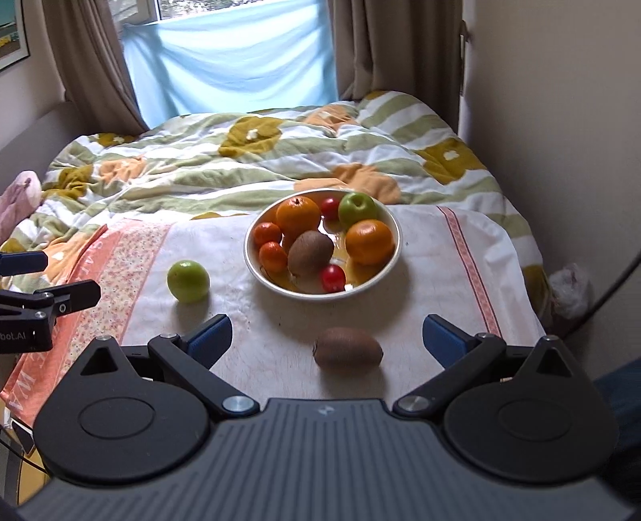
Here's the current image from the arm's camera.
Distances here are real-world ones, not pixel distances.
* **line length the spot at pixel <334, 103> to the spot at pixel <486, 240>:** 1.089 m
* **the spot at pixel <359, 389> depth (from camera):** 0.265 m
* **measured depth of the spot at pixel <450, 303>:** 0.324 m
* **Euclidean the spot at pixel <200, 100>–the spot at pixel <359, 389>:** 1.659 m
* **the spot at pixel <450, 303> / the spot at pixel <533, 329> distance:** 0.107 m
* **depth to the spot at pixel <486, 240>:** 0.376 m
* **lens-to-spot at pixel <533, 329> distance:** 0.239 m
